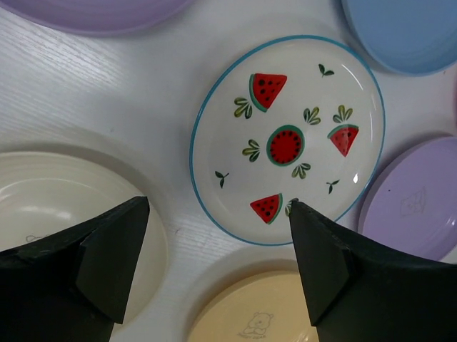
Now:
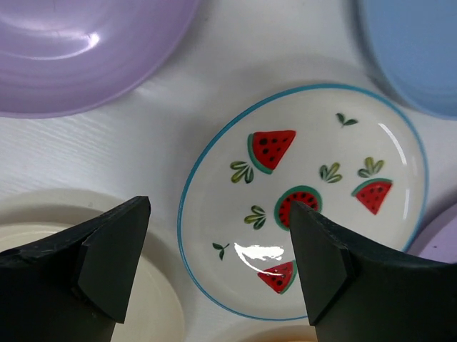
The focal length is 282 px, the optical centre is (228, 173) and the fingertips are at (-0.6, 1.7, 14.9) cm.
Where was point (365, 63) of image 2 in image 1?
[341, 24]
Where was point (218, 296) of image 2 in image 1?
[219, 220]
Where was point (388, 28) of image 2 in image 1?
out of view
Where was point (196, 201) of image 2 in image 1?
[205, 131]
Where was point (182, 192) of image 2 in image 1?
[195, 119]
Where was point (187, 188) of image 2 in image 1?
[200, 116]
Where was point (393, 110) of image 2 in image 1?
[363, 64]
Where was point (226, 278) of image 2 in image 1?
[224, 205]
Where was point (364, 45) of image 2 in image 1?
[341, 6]
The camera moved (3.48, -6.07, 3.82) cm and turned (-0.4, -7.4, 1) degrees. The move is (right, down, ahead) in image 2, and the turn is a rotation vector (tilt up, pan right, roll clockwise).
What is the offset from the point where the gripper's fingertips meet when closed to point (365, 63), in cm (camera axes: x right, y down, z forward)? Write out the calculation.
Same point in image 1: (341, 24)
Lens distortion: small
With the camera's turn undone = (341, 24) rotated by (0.4, 7.4, -1) degrees = (383, 10)
Disparity in y = 10 − 63 = -53 px
Pixels from centre = 10 − 173 = -163 px
Depth = (focal length × move down − pixels from centre × move ahead) / disparity = (282 × (-6.07) − (-163) × 3.82) / (-53) = (-1711.74 − (-622.66)) / (-53) = -1089.08 / (-53) = 20.5 cm
Right of the camera ≈ 10.2 cm
Down from the camera ≈ -8.2 cm
From the fingertips = (right, down, depth) − fingertips = (10.2, -8.2, 20.5) − (-0.6, 1.7, 14.9) = (10.8, -9.9, 5.6) cm
Between the fingers? no
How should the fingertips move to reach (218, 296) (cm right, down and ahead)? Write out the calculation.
Same point in image 1: (219, 220)
Lens distortion: small
With the camera's turn undone = (219, 220) rotated by (0.4, 7.4, -1) degrees = (256, 218)
Disparity in y = 218 − 296 = -78 px
Pixels from centre = 218 − 173 = 45 px
Depth = (focal length × move down − pixels from centre × move ahead) / disparity = (282 × (-6.07) − 45 × 3.82) / (-78) = (-1711.74 − 171.9) / (-78) = -1883.64 / (-78) = 24.1 cm
Right of the camera = (x − centre x) × depth / focal length = (218 − 228) × 24.1 / 282 = -0.9 cm
Down from the camera = (y − centre y) × depth / focal length = (296 − 173) × 24.1 / 282 = 10.5 cm
From the fingertips = (right, down, depth) − fingertips = (-0.9, 10.5, 24.1) − (-0.6, 1.7, 14.9) = (-0.3, 8.8, 9.2) cm
Between the fingers? no
